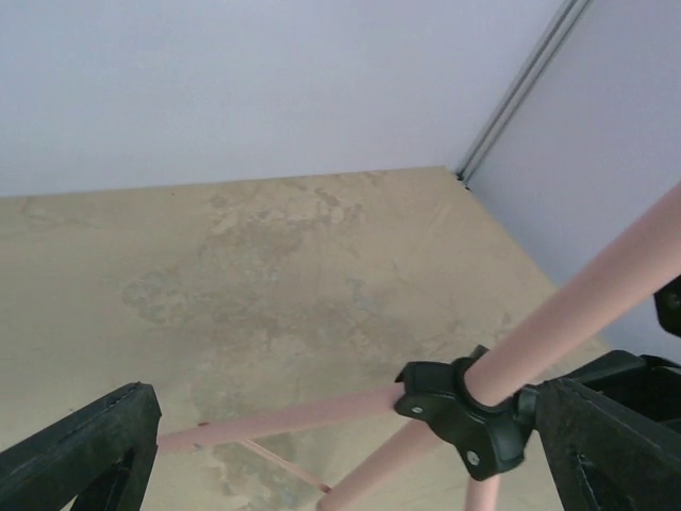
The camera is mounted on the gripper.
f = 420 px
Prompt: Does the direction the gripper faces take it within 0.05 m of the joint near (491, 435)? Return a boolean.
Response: false

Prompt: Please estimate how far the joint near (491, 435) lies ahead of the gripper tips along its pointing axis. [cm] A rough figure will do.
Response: ~6 cm

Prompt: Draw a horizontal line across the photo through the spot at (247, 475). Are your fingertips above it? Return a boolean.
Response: true

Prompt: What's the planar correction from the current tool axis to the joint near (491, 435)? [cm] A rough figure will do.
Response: right by 6 cm, down by 8 cm

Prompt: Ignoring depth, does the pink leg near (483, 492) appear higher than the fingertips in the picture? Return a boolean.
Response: false

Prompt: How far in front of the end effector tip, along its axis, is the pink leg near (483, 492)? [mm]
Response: ~58 mm

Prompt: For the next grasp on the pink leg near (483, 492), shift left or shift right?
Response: right

